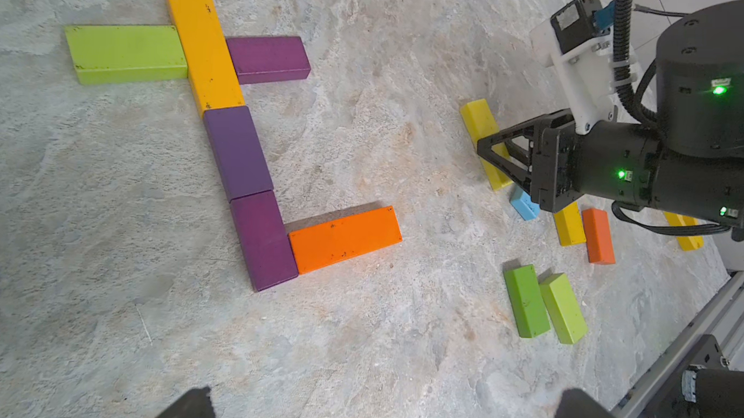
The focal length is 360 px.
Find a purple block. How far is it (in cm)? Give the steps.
Location: (267, 57)
Edges: (232, 61), (306, 55)
Size in pixels = √((306 - 232)² + (61 - 55)²) = 74 px
True size ≈ 5.5 cm
Depth = focal length · true size / size in pixels = 360 · 5.5 / 74 = 26.8 cm
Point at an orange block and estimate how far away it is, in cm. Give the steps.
Location: (328, 243)
Edges: (294, 253), (398, 224)
Size in pixels = √((398 - 294)² + (253 - 224)²) = 108 px
True size ≈ 8.3 cm
Depth = focal length · true size / size in pixels = 360 · 8.3 / 108 = 27.7 cm
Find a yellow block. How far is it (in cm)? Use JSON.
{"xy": [192, 6], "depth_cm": 25.3}
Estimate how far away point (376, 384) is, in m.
0.261
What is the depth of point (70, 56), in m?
0.223
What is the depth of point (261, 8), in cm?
29.4
